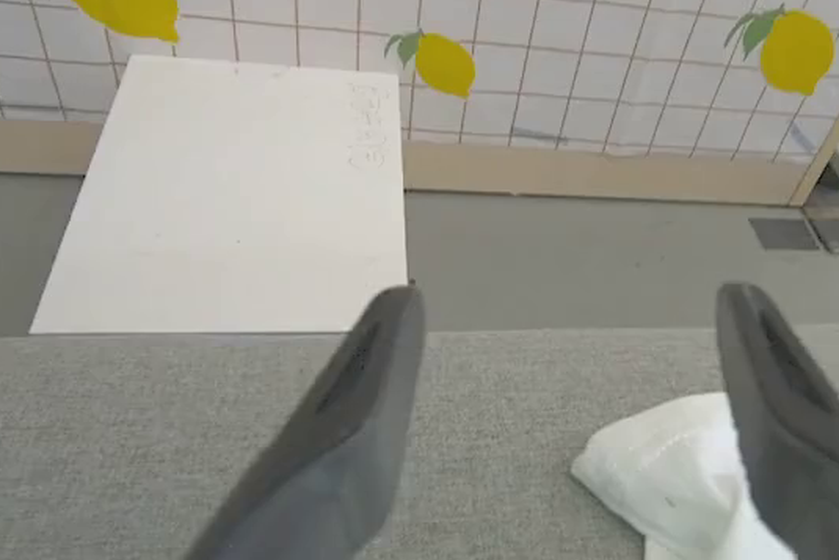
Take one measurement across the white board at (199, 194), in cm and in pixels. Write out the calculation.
Physical size ≈ 22.2 cm
Edges: (79, 194), (403, 194)
Size in pixels = 403 - 79 = 324 px
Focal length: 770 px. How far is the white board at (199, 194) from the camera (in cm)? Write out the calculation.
Depth = focal length · physical size / size in pixels = 770 · 22.2 / 324 = 52.8 cm
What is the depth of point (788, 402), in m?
0.093
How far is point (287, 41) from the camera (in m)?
0.648
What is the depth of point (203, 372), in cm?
22.2
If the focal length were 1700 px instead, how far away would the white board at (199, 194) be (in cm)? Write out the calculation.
Depth = focal length · physical size / size in pixels = 1700 · 22.2 / 324 = 116.5 cm
